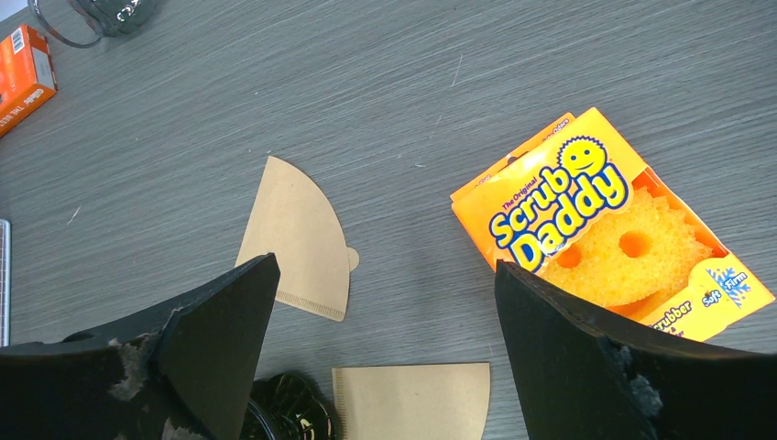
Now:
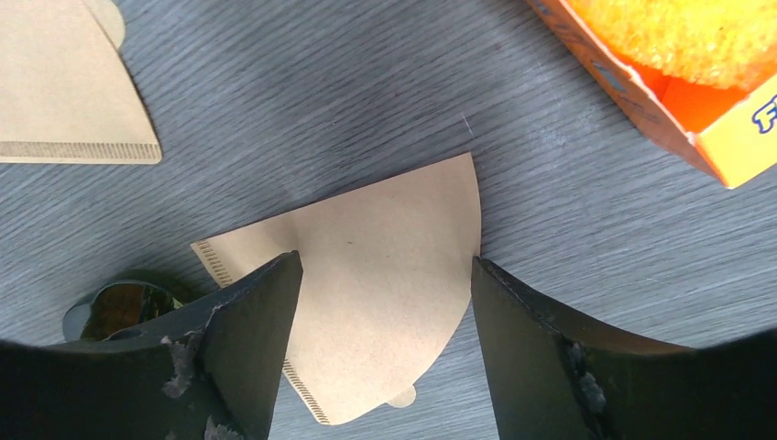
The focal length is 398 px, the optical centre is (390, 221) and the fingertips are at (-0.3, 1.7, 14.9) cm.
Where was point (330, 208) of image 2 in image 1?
[413, 370]
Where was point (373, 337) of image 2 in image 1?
out of view
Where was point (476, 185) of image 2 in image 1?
[488, 382]
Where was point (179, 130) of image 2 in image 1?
[357, 310]
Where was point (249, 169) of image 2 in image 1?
[381, 338]
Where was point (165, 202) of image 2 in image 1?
[331, 341]
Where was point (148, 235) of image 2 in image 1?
[313, 355]
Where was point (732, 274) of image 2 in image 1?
out of view
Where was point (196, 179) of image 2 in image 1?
[353, 335]
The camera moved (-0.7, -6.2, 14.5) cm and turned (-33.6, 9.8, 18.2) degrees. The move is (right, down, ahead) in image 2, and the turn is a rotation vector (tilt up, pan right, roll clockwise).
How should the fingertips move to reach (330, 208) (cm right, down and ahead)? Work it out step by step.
Same point in image 1: (413, 370)
Lens distortion: small
With the camera's turn undone = (413, 370) rotated by (33.6, -9.8, -18.2) degrees = (351, 129)
Disparity in y = 129 - 208 = -79 px
Pixels from centre = 129 - 221 = -92 px
Depth = (focal length × move down - pixels from centre × move ahead) / disparity = (398 × (-6.2) - (-92) × 14.5) / (-79) = (-2467.6 - (-1334)) / (-79) = -1133.6 / (-79) = 14.3 cm
Right of the camera = (x - centre x) × depth / focal length = (330 - 390) × 14.3 / 398 = -2.2 cm
Down from the camera = (y - centre y) × depth / focal length = (208 - 221) × 14.3 / 398 = -0.5 cm
Offset = (right, down, depth) - fingertips = (-2.2, -0.5, 14.3) - (-0.3, 1.7, 14.9) = (-1.9, -2.2, -0.6) cm
Between the fingers? maybe
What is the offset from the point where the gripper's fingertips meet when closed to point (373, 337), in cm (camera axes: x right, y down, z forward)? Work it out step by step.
Same point in image 1: out of view, so can't triangulate
Estimated depth ≈ 17.5 cm
Right of the camera = (x - centre x) × depth / focal length = (373 - 390) × 17.5 / 398 = -0.7 cm
Down from the camera = (y - centre y) × depth / focal length = (337 - 221) × 17.5 / 398 = 5.1 cm
Offset = (right, down, depth) - fingertips = (-0.7, 5.1, 17.5) - (-0.3, 1.7, 14.9) = (-0.4, 3.4, 2.6) cm
Between the fingers? no
